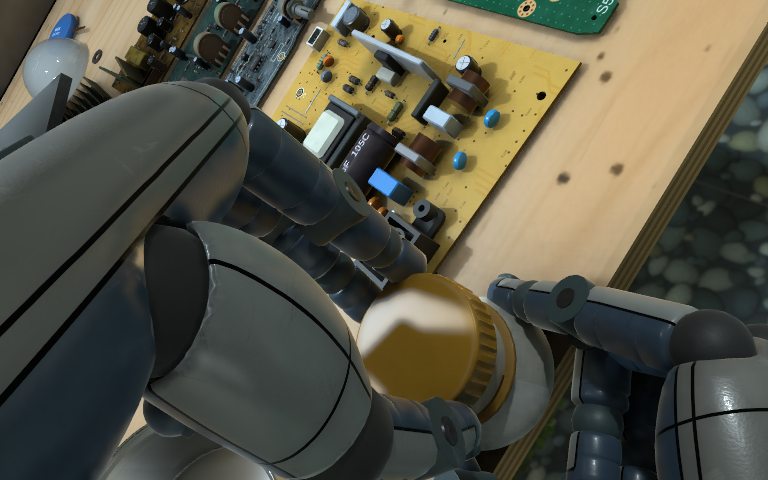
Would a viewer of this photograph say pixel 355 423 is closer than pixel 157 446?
Yes

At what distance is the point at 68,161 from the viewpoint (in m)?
0.079

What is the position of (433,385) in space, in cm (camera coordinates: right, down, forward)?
(1.4, 4.1, 16.6)

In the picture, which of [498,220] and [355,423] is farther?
[498,220]

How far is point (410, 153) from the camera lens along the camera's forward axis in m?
0.244

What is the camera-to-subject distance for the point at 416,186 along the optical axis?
0.837ft

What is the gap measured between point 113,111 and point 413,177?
0.564 feet

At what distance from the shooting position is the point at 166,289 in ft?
0.256

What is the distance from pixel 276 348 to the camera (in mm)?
85

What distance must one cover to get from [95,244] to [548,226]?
17.4cm

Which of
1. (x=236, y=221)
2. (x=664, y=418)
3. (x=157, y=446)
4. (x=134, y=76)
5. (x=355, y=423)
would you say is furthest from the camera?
(x=134, y=76)

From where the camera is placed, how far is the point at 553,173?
222 mm

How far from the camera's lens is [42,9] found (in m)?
0.653

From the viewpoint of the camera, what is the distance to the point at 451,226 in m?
0.238

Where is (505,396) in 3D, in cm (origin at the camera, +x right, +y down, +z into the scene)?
(3.7, 4.7, 17.8)

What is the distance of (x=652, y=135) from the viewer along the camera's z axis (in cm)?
20.4

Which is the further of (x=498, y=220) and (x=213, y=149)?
(x=498, y=220)

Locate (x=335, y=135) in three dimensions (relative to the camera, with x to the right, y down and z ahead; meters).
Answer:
(-0.023, -0.049, 0.275)

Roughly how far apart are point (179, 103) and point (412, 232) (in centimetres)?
13.5

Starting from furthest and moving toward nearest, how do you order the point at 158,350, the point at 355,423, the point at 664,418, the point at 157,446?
1. the point at 157,446
2. the point at 664,418
3. the point at 355,423
4. the point at 158,350

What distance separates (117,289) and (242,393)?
0.96 inches

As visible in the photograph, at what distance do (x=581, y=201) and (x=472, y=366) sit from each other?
3.31 inches

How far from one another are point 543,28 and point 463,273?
0.108 metres
